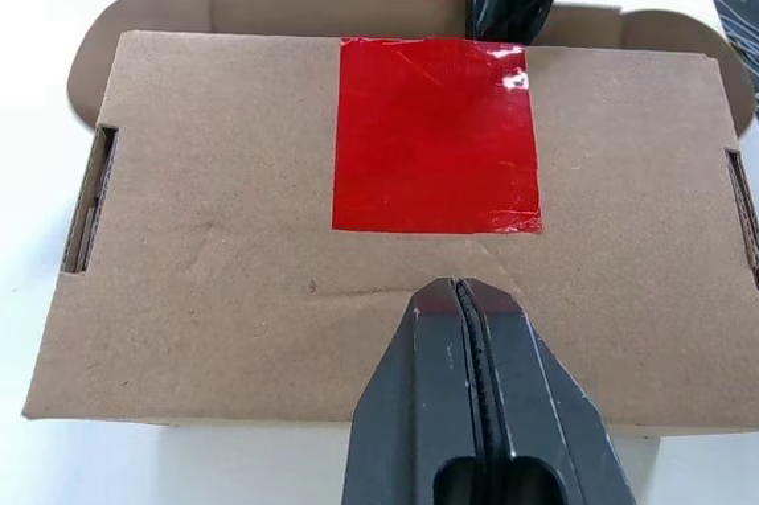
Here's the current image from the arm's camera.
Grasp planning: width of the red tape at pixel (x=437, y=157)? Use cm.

4.5 centimeters.

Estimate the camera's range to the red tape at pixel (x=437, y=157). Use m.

0.118 meters.

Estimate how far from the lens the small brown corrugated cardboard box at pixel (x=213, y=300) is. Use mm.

104 millimeters.

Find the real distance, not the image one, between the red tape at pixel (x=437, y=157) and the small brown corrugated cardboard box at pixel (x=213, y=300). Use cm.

5.6 centimeters.

